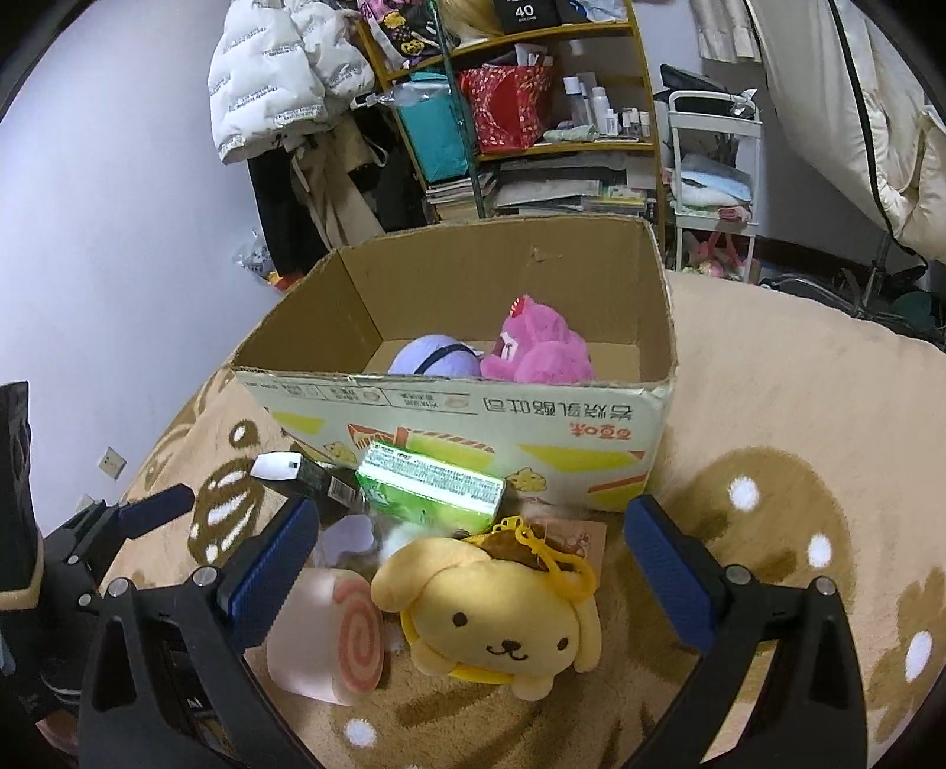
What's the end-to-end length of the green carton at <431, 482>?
approximately 8 centimetres
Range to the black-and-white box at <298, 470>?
approximately 20 centimetres
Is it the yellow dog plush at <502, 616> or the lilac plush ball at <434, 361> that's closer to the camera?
the yellow dog plush
